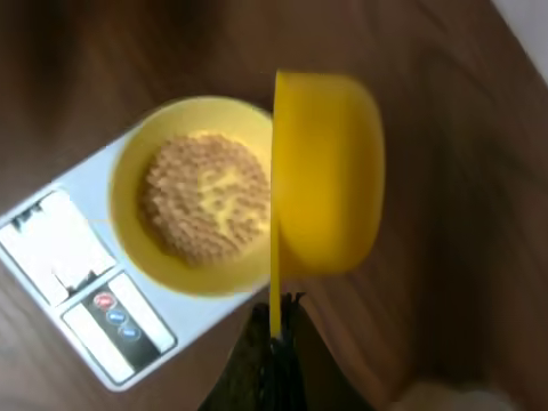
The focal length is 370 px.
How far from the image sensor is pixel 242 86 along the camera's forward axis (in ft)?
1.011

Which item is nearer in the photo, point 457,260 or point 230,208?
point 230,208

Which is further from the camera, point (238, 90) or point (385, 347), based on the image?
point (385, 347)

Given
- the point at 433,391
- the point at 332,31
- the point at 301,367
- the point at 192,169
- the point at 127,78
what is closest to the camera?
the point at 301,367

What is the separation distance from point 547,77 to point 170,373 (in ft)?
1.543

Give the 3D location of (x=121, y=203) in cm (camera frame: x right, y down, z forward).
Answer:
(-9.1, -0.1, 21.8)

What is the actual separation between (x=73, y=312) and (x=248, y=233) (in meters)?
0.138

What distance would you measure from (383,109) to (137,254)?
0.814 ft

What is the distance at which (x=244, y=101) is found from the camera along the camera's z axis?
309 mm

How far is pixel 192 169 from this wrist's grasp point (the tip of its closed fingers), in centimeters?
17.6

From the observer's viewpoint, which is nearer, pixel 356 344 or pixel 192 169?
pixel 192 169

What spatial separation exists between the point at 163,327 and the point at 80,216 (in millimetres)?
100

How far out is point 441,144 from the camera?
1.168 ft

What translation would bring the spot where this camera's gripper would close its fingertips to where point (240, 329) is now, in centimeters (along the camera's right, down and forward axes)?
(-2.6, 6.8, 21.2)

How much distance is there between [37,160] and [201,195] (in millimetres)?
129

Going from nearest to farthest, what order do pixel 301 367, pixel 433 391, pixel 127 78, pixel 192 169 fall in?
pixel 301 367
pixel 192 169
pixel 127 78
pixel 433 391

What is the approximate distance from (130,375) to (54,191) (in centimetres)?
14.5

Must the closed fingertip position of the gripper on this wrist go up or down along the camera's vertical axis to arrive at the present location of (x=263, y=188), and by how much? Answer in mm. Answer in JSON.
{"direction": "up", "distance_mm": 46}

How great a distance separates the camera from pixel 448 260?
1.171 ft

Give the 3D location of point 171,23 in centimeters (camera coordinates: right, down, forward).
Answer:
(-8.2, -14.6, 29.4)

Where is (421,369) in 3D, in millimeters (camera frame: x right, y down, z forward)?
(139, 154, 349)

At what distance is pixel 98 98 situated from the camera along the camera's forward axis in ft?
0.919

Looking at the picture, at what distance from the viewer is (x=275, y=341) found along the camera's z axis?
0.076 metres

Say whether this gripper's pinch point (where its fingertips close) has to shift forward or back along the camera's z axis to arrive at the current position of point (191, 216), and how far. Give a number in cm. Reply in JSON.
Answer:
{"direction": "forward", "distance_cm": 15.8}

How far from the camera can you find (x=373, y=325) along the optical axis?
0.337 m

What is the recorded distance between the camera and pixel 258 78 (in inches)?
12.27

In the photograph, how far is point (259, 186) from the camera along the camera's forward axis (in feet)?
0.874
